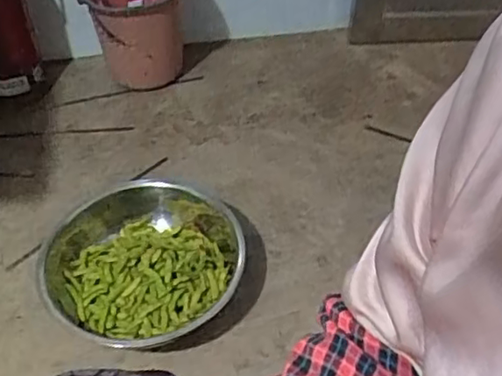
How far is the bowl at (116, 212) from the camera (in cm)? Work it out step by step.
Opposite edges: (35, 265), (245, 265)
Real span ≈ 36.8 cm
Span in pixels = 245 - 35 = 210 px
Focal length ≈ 610 px
Distance from the camera = focal length · real span / span in pixels = 610 · 36.8 / 210 = 106.9 cm
